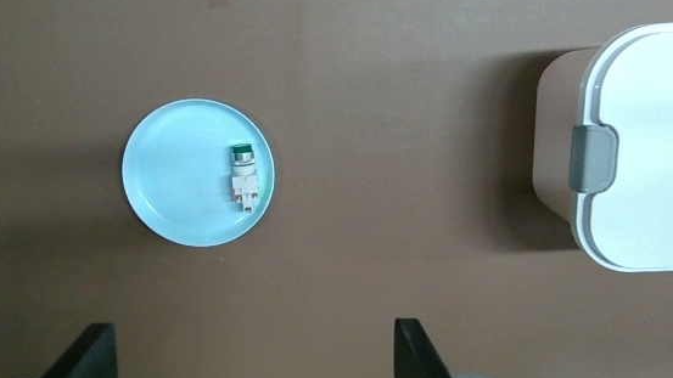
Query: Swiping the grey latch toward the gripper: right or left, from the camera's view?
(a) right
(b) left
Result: (b)
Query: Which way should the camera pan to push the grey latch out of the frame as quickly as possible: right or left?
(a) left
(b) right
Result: (a)
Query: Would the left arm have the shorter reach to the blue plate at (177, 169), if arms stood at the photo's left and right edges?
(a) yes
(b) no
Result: (a)
